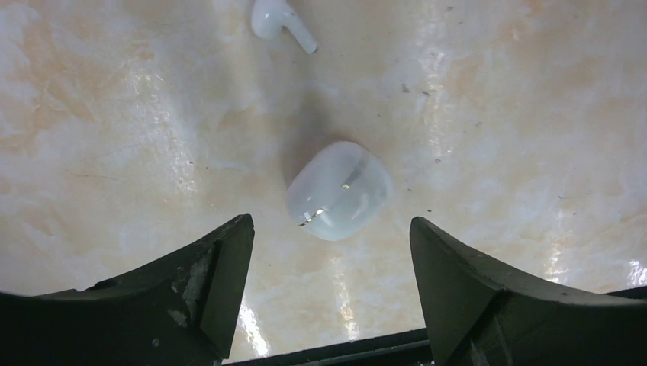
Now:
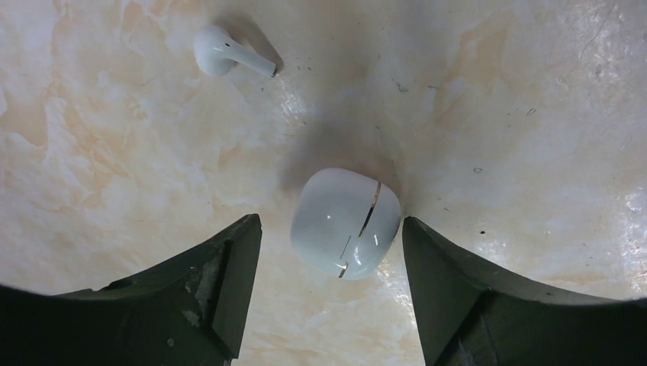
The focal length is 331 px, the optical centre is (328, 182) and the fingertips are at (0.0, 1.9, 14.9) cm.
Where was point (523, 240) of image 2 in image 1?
[453, 218]
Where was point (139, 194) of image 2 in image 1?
[98, 143]
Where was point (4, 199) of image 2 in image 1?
out of view
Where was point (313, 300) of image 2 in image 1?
[270, 274]
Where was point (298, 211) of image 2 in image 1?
[300, 185]
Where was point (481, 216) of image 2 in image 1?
[431, 197]
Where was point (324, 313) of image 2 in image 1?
[276, 287]
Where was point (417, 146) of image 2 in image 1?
[403, 136]
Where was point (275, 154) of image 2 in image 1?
[284, 122]
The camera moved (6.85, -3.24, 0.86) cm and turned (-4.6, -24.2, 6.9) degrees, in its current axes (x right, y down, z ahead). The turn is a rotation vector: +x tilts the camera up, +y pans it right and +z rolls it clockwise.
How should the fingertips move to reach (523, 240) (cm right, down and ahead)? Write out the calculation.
Same point in image 1: (453, 218)
Lens distortion: small
Without the rotation = (453, 218) rotated by (4.6, 24.2, -6.9) degrees = (660, 168)
Shift in x = 660 - 523 = 137 px
Pixels from centre = 660 - 328 = 332 px
Depth = (focal length * move right - pixels from centre * move ahead) / shift = (331 * 6.85 - 332 * 0.86) / 137 = (2267.35 - 285.52) / 137 = 1981.83 / 137 = 14.5 cm
Right of the camera = (x - centre x) * depth / focal length = (523 - 328) * 14.5 / 331 = 8.5 cm
Down from the camera = (y - centre y) * depth / focal length = (240 - 182) * 14.5 / 331 = 2.5 cm
From the fingertips = (right, down, depth) - fingertips = (8.5, 2.5, 14.5) - (0.0, 1.9, 14.9) = (8.5, 0.6, -0.4) cm
Between the fingers? no
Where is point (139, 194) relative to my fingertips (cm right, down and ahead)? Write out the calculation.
Same point in image 1: (98, 143)
Lens distortion: small
Without the rotation = (98, 143) rotated by (4.6, 24.2, -6.9) degrees = (261, 140)
Shift in x = 261 - 139 = 122 px
Pixels from centre = 261 - 328 = -67 px
Depth = (focal length * move right - pixels from centre * move ahead) / shift = (331 * 6.85 - (-67) * 0.86) / 122 = (2267.35 - (-57.62)) / 122 = 2324.97 / 122 = 19.1 cm
Right of the camera ~ -11.1 cm
Down from the camera ~ 0.7 cm
From the fingertips = (right, down, depth) - fingertips = (-11.1, 0.7, 19.1) - (0.0, 1.9, 14.9) = (-11.1, -1.2, 4.2) cm
Between the fingers? no
